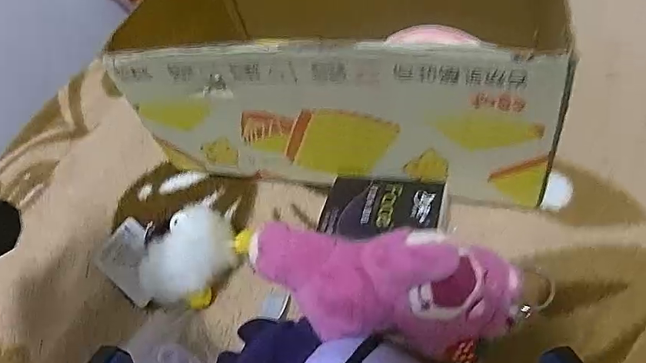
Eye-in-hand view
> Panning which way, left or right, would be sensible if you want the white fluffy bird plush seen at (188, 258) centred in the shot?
left
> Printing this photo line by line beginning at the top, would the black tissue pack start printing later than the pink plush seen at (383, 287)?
no
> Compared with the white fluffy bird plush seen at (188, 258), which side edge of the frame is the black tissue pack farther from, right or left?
left
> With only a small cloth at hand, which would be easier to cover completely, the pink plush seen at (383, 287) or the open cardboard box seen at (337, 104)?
the pink plush
